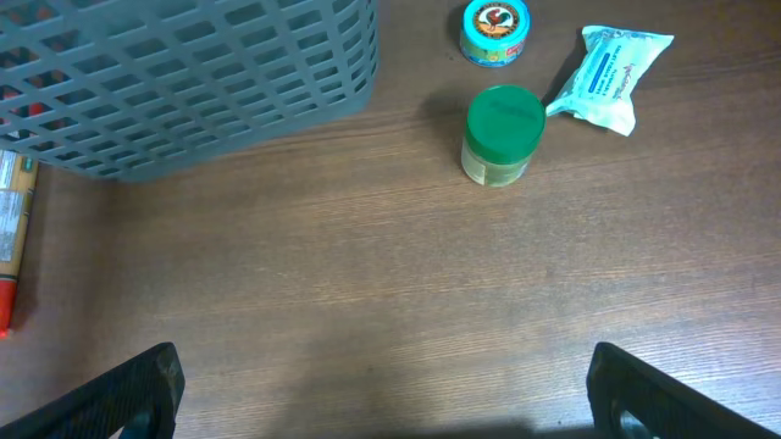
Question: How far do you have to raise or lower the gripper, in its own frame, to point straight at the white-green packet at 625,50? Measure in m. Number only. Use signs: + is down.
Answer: -0.061

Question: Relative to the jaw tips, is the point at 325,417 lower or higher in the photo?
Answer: Lower

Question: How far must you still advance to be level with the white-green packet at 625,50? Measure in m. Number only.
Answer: 0.365

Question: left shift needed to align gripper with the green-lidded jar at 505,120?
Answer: No

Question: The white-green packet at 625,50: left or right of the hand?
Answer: right

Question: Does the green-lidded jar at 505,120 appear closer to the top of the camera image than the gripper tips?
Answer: Yes

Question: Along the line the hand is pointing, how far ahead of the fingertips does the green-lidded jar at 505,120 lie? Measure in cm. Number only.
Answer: 27.1

